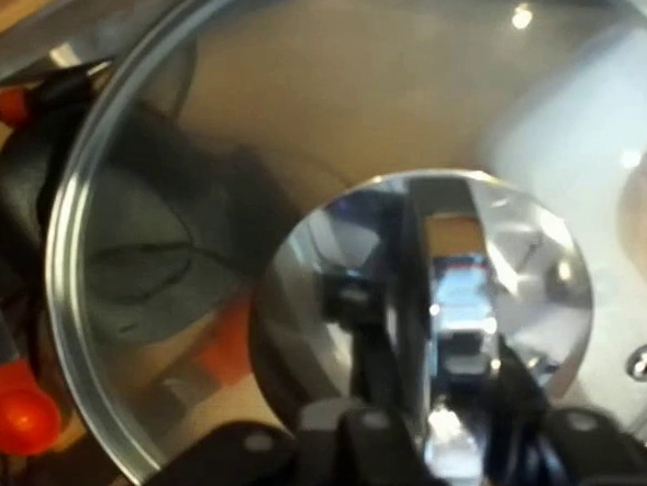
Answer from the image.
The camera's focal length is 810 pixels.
Is the upright metal handle @ x=464, y=294 nearer the camera than the surface at x=211, y=62, or is it the reverse? -> The upright metal handle @ x=464, y=294
distance from the spot @ x=87, y=23 to the surface at x=316, y=88? No need to be exact. -> Approximately 60 mm
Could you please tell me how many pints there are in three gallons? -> 24 pints
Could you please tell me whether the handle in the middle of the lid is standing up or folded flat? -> Standing up
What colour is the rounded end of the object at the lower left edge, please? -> Orange-red
what depth is the spot @ x=87, y=23 at
No need to be exact. -> Approximately 190 mm
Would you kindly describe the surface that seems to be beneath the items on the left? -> A light brown, wood-coloured surface
